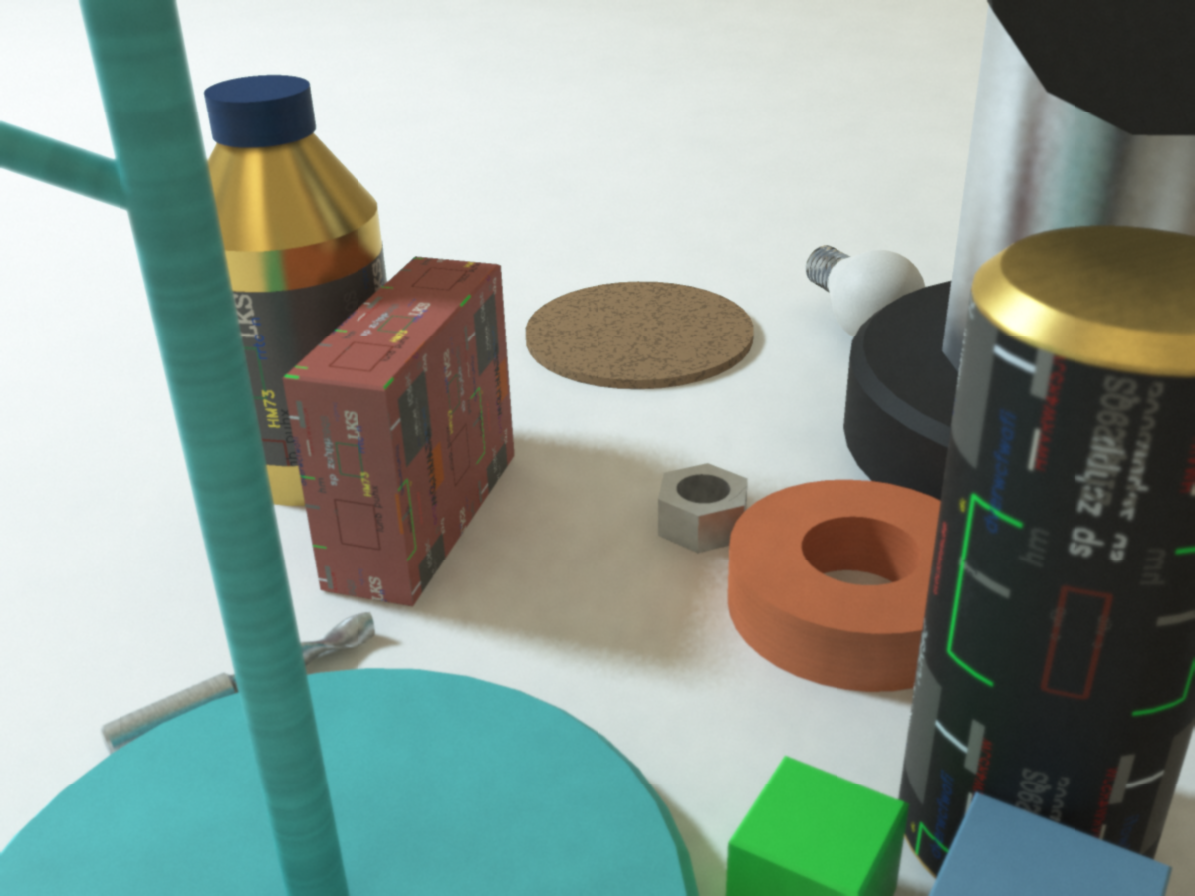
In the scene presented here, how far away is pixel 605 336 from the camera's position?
1.591ft

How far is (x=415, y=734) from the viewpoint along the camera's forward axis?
0.937ft

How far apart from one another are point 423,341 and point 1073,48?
17.8 centimetres

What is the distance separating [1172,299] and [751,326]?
0.976 feet

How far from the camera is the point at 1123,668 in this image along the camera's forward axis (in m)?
0.213

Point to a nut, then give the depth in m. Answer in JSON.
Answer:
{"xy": [697, 518], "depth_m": 0.360}

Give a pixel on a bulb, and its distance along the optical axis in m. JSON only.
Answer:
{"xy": [861, 282], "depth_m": 0.463}

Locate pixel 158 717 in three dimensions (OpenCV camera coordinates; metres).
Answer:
(-0.108, 0.066, 0.303)

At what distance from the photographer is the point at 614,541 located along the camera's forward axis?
1.225ft

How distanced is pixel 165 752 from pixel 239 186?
16.0 cm

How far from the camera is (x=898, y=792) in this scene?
0.285 metres

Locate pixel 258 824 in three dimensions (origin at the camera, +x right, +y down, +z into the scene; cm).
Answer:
(-7.2, 8.0, 26.3)

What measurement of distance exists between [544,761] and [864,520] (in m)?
0.123

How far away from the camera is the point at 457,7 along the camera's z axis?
1.048 meters

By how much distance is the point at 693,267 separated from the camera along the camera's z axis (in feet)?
1.814

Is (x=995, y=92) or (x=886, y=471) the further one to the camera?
(x=886, y=471)

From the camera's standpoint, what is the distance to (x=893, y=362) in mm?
393

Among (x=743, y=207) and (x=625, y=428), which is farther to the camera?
(x=743, y=207)

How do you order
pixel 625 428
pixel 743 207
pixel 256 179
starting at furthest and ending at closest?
pixel 743 207 > pixel 625 428 > pixel 256 179
